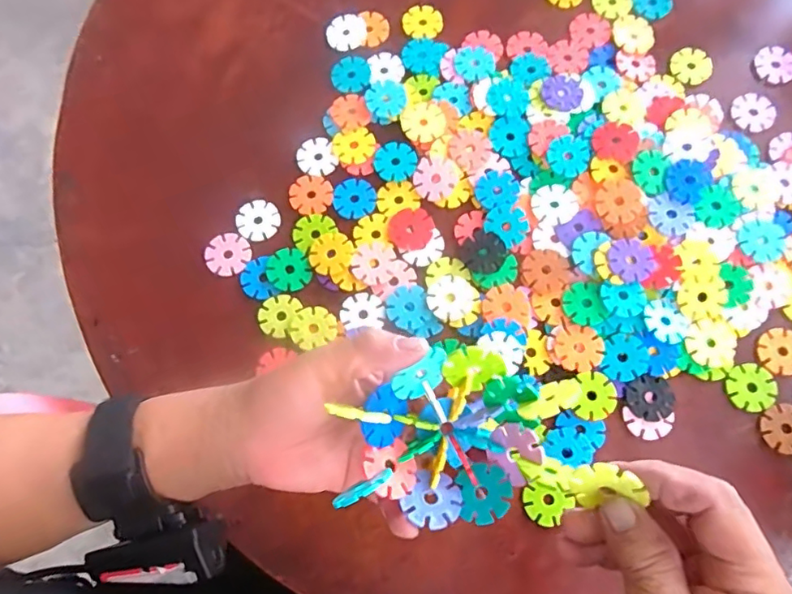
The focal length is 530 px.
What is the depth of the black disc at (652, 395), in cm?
34.8
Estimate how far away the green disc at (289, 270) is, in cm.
37.7
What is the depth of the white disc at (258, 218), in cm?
39.3
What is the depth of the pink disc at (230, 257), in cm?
38.6
